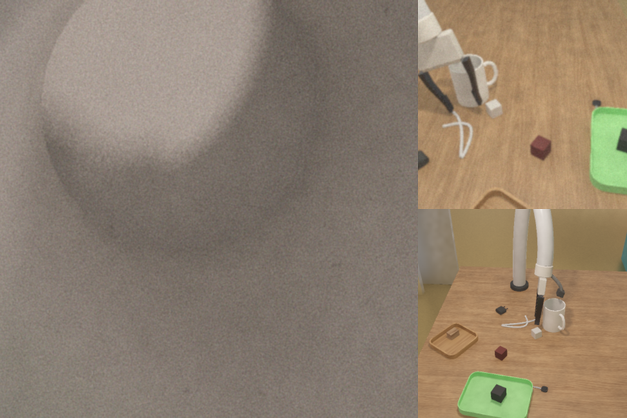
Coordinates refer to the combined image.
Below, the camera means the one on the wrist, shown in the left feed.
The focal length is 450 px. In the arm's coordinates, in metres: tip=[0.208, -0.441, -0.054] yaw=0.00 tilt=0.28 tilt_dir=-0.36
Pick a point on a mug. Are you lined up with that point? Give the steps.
Mug: pixel (201, 210)
Going straight down, the gripper lands at: (178, 320)
Gap right in the image ≈ 0.007 m
Gap up in the image ≈ 0.040 m
Image right, in the arm's axes = (cos(yaw), sin(yaw)) = (cos(0.00), sin(0.00)) = (1.000, 0.000)
Image up, in the arm's axes = (-sin(yaw), cos(yaw)) = (0.000, 1.000)
Move = gap right × image right + gap up × image up = 0.007 × (1.000, 0.000) + 0.040 × (0.000, 1.000) = (0.007, 0.040) m
Goal = tip + move = (0.208, -0.441) + (0.007, 0.040) = (0.215, -0.401) m
Length of the move = √(0.007² + 0.040²) = 0.041 m
Lined up (within 0.02 m)? 0.041 ≥ 0.02, so no
